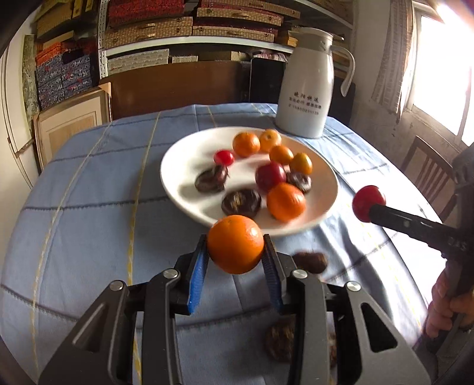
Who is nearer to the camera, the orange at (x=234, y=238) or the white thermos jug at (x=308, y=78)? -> orange
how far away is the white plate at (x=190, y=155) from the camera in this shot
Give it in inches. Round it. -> 11
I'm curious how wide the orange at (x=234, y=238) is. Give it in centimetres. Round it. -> 3
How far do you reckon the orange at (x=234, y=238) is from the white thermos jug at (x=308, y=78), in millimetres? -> 418
